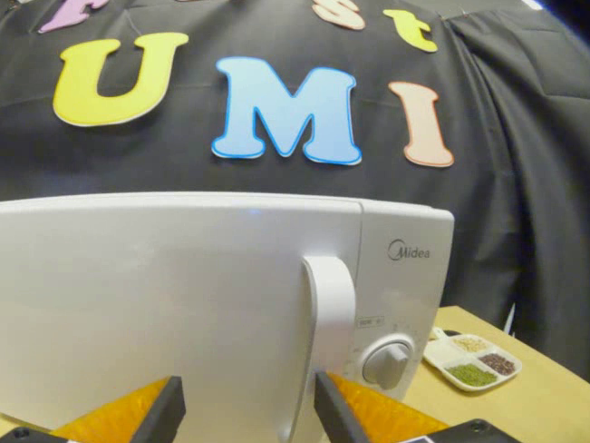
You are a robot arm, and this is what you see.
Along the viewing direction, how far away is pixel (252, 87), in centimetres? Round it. The camera is 62 cm from pixel (252, 87).
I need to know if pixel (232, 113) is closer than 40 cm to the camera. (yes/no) No
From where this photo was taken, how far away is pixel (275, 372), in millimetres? I'd say 161 mm.
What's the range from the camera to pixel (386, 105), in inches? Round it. That's 29 in.
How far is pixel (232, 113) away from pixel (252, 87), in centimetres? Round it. ~10 cm
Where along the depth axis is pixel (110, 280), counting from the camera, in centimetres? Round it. 13 cm or so.
